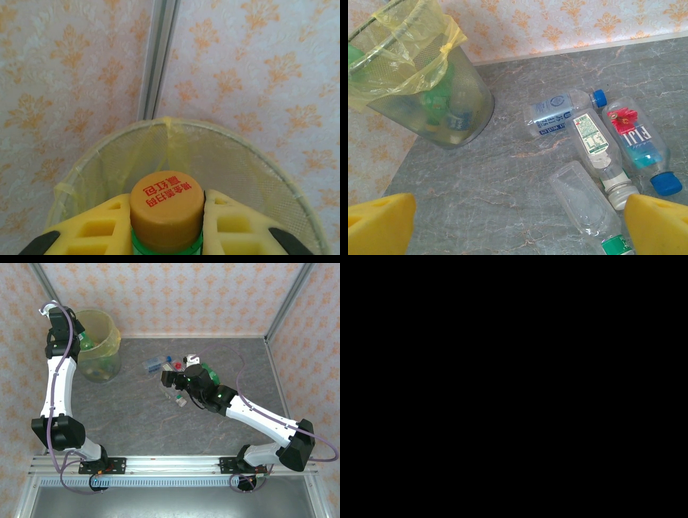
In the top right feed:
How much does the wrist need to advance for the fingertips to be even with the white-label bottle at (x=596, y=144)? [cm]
around 20.3 centimeters
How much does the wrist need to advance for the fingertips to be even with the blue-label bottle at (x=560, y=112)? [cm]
around 29.0 centimeters
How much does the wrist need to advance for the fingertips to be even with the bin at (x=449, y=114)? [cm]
around 35.3 centimeters
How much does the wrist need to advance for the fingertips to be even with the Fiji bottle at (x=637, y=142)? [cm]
around 18.9 centimeters
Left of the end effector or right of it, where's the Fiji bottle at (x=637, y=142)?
right
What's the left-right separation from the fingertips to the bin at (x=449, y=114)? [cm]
15.7 centimeters to the left
